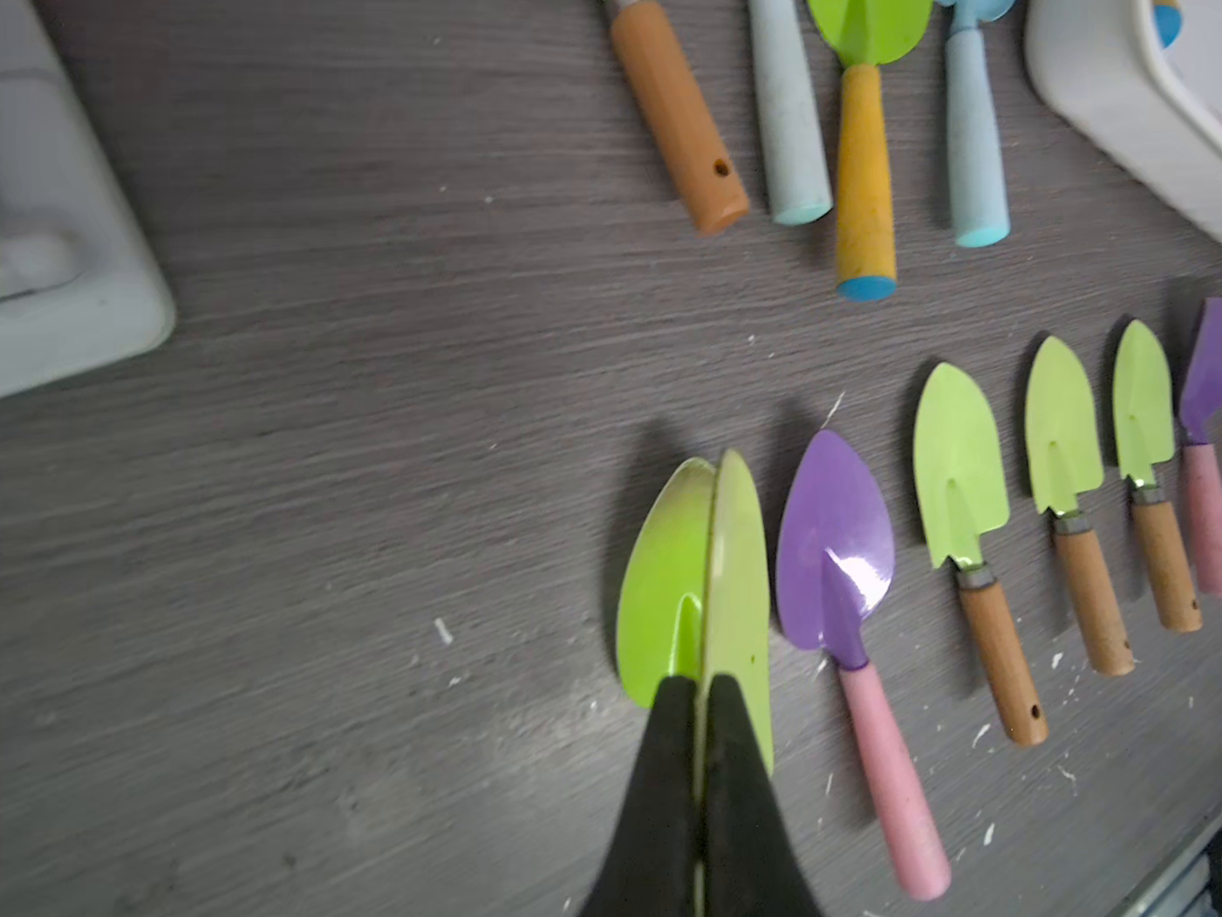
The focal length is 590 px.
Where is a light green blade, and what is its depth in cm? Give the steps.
Location: (960, 492)
Endpoints: (941, 364), (973, 566)
Size in pixels = sqrt((973 - 941)**2 + (566 - 364)**2) = 205 px
Real size ~ 10.5 cm
Distance = focal length * real size / size in pixels = 590 * 10.5 / 205 = 30.2 cm
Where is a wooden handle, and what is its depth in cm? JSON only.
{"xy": [646, 41], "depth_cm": 21.2}
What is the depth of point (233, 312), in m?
0.176
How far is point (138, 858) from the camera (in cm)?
17.0
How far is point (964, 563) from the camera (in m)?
0.317
